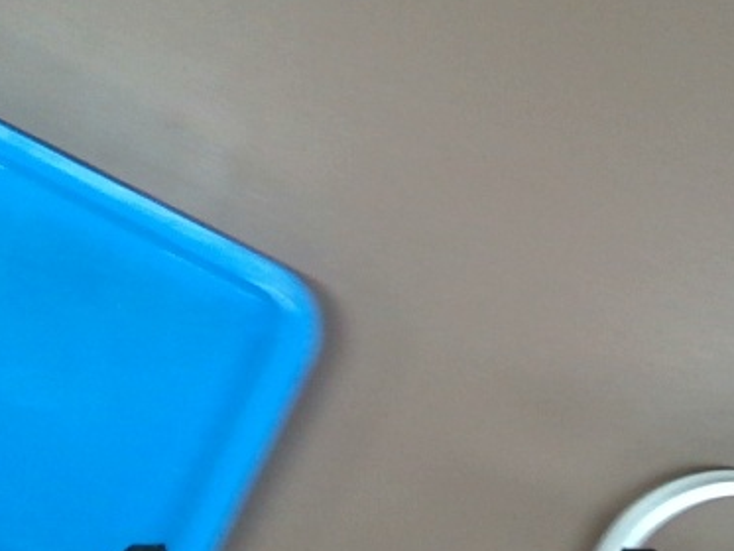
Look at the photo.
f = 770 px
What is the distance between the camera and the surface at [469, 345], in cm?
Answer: ~42.5 centimetres.
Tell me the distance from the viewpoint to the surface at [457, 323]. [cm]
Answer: ~42.5 centimetres.
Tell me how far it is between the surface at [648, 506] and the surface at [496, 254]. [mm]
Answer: ~163 millimetres.
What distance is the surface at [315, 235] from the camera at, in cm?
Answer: ~43.3 centimetres.
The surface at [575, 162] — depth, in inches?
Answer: ~16.5 inches.
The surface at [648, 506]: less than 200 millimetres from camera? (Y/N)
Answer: N.
